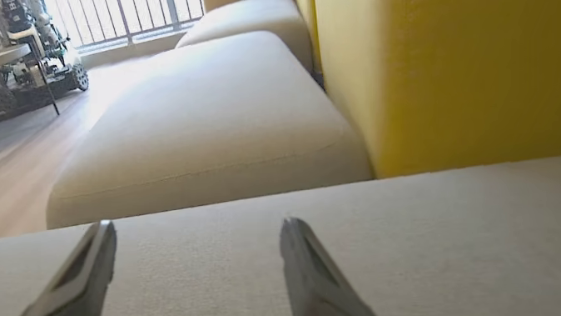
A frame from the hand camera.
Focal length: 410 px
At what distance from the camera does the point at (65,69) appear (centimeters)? Somewhere near 286.5 cm.
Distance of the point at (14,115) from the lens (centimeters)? About 265.8 cm from the camera.
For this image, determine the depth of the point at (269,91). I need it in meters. 0.898 m from the camera.
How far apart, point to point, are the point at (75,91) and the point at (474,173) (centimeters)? 311.3 cm or so.
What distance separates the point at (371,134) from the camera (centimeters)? The camera is 70.4 cm from the point at (371,134).
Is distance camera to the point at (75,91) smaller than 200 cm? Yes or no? no
